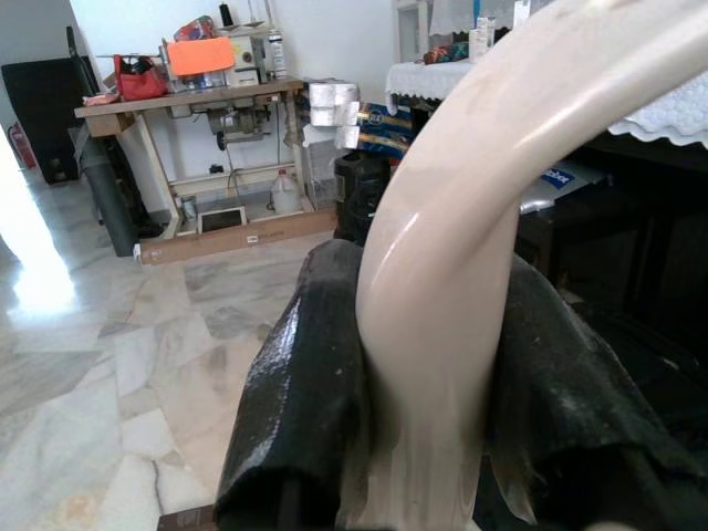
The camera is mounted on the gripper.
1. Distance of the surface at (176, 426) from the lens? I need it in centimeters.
About 112.1 cm.
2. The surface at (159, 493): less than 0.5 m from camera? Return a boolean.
False
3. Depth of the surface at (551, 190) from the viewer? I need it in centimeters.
About 101.5 cm.
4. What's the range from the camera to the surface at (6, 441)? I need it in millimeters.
About 1137 mm.
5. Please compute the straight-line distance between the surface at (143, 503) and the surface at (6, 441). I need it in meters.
About 0.487 m.
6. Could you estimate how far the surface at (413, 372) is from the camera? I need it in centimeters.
About 6.0 cm.
